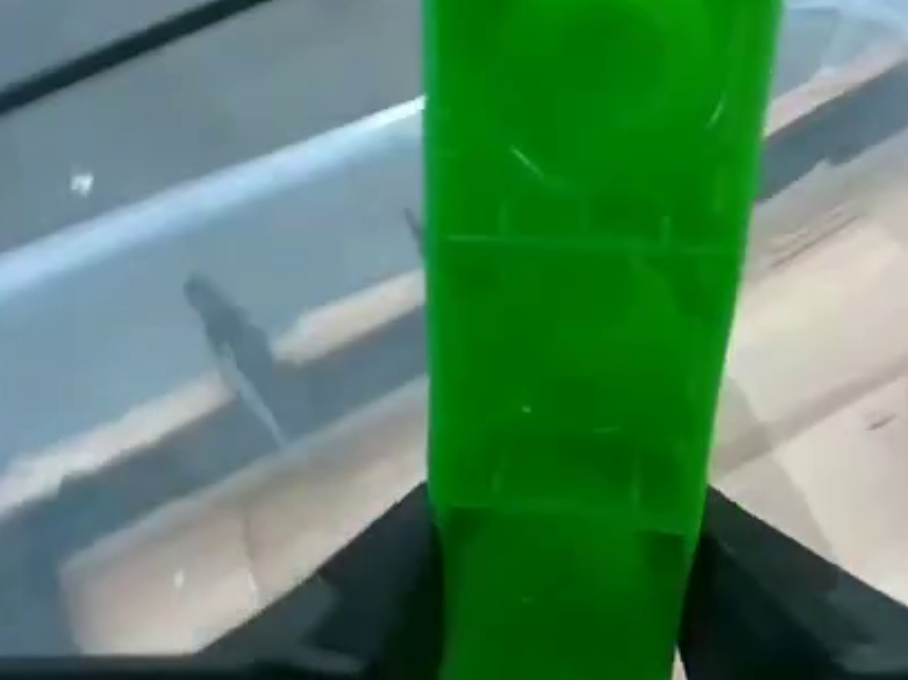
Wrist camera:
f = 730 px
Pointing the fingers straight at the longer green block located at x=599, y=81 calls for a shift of 0.000 meters right and 0.060 meters up.
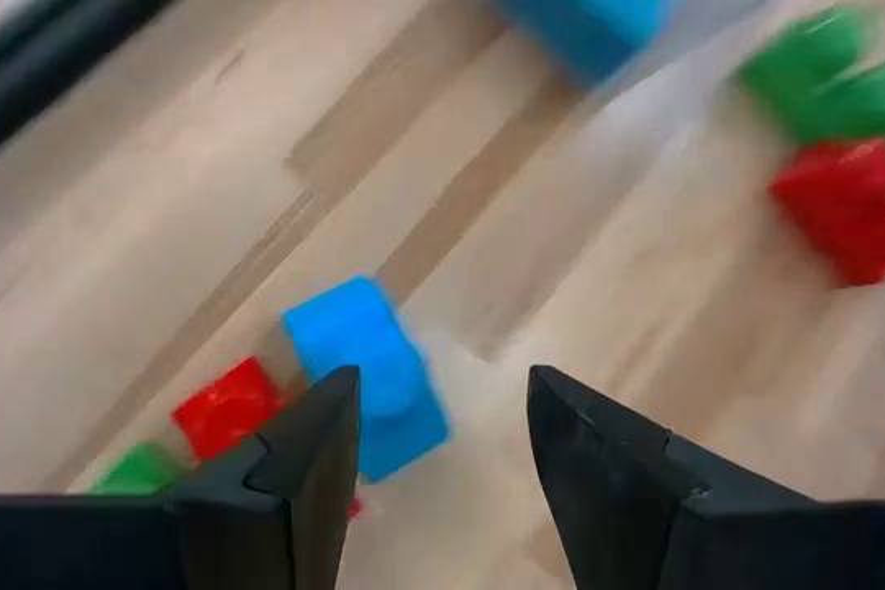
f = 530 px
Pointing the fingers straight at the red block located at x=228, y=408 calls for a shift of 0.063 meters left and 0.031 meters down.
